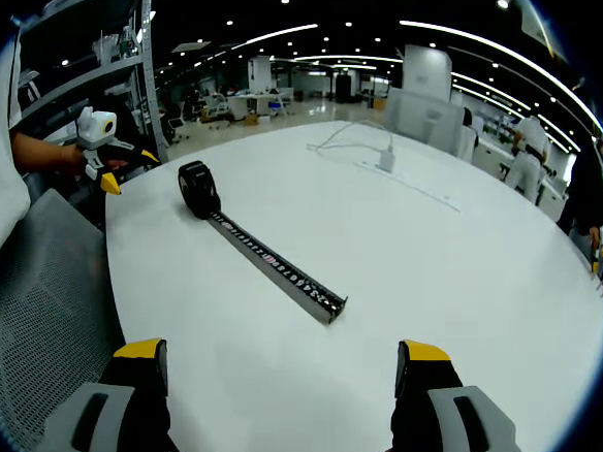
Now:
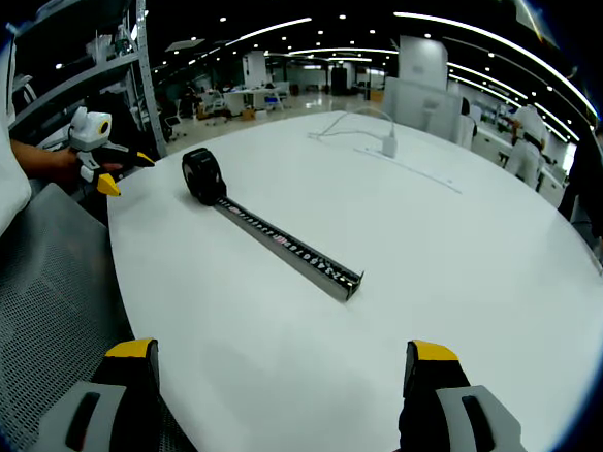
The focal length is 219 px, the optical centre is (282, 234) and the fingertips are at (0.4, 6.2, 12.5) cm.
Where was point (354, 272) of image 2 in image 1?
[338, 296]
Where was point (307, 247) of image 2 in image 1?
[294, 268]
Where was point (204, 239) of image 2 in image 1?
[196, 252]
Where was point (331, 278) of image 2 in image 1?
[316, 300]
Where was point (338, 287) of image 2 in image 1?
[321, 310]
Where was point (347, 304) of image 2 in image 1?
[330, 327]
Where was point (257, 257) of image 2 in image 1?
[246, 274]
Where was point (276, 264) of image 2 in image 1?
[263, 283]
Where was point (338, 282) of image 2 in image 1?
[322, 305]
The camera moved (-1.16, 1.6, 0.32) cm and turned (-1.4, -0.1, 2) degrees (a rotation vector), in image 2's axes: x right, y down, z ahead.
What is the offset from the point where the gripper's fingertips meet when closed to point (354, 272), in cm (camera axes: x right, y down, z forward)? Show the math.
In image 1: (338, 296)
Lens distortion: small
With the camera's turn undone = (338, 296) rotated by (1.4, 0.1, -2) degrees = (340, 288)
Disparity in y = 288 − 272 = 16 px
Pixels from centre = 288 − 234 = 54 px
Depth = (focal length × move down − pixels from centre × move ahead) / disparity = (219 × 1.6 − 54 × 0.32) / 16 = (350.4 − 17.28) / 16 = 333.12 / 16 = 20.8 cm
Right of the camera ≈ 7.1 cm
Down from the camera ≈ 3.7 cm
Offset = (right, down, depth) − fingertips = (7.1, 3.7, 20.8) − (0.4, 6.2, 12.5) = (6.7, -2.5, 8.3) cm
If I closed now, would that point be between the fingertips? no
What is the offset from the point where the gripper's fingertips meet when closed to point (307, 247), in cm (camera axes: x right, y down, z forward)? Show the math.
In image 1: (294, 268)
Lens distortion: small
With the camera's turn undone = (294, 268) rotated by (1.4, 0.1, -2) degrees = (295, 262)
Disparity in y = 262 − 247 = 15 px
Pixels from centre = 262 − 234 = 28 px
Depth = (focal length × move down − pixels from centre × move ahead) / disparity = (219 × 1.6 − 28 × 0.32) / 15 = (350.4 − 8.96) / 15 = 341.44 / 15 = 22.8 cm
Right of the camera = (x − centre x) × depth / focal length = (307 − 282) × 22.8 / 219 = 2.6 cm
Down from the camera = (y − centre y) × depth / focal length = (247 − 234) × 22.8 / 219 = 1.4 cm
Offset = (right, down, depth) − fingertips = (2.6, 1.4, 22.8) − (0.4, 6.2, 12.5) = (2.2, -4.8, 10.3) cm
If I closed now, would that point be between the fingertips? no
